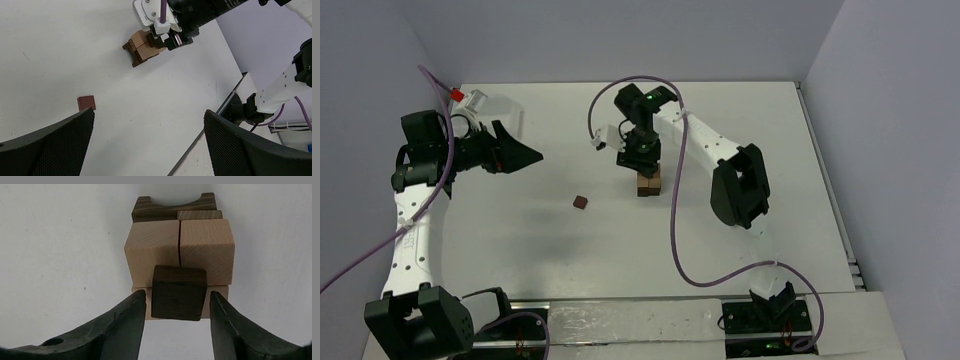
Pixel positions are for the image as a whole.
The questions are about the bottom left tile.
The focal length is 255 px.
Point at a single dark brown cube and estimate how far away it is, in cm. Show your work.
Position in the image: (179, 293)
Edge pixels: (151, 291), (205, 296)
Size in the image = sqrt((205 - 151)**2 + (296 - 291)**2) = 54 px
Real size ~ 3.0 cm
Depth = focal length * real size / size in the image = 255 * 3.0 / 54 = 14.2 cm
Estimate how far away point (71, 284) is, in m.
0.257
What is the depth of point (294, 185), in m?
0.191
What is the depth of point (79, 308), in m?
0.279
